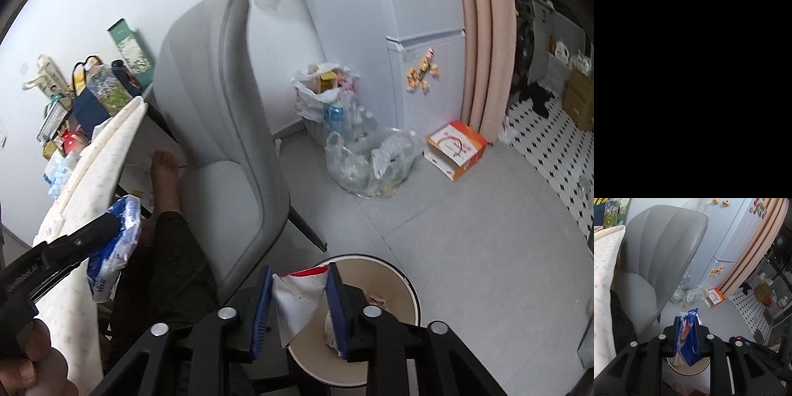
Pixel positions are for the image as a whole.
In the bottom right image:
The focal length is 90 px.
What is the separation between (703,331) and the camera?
9.0cm

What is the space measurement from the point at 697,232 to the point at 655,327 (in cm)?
81.0

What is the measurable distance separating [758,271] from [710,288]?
1887mm

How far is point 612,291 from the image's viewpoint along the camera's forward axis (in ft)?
1.009

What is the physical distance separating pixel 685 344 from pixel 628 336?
244 millimetres

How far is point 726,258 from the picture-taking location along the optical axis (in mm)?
821

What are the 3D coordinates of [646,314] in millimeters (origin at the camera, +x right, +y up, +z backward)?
(-219, -84, -397)

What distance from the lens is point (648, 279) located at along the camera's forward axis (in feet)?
1.699

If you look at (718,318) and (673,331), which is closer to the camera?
(673,331)

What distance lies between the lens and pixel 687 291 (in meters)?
0.948

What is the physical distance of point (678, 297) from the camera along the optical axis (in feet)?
3.083

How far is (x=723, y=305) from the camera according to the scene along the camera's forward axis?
1.330m

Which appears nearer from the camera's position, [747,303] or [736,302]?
[736,302]

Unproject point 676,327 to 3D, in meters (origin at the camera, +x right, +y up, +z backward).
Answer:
(-0.017, -0.031, -0.092)

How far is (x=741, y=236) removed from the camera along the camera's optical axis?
657 mm

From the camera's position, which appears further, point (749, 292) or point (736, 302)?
point (749, 292)

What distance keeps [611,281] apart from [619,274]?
1.473 feet

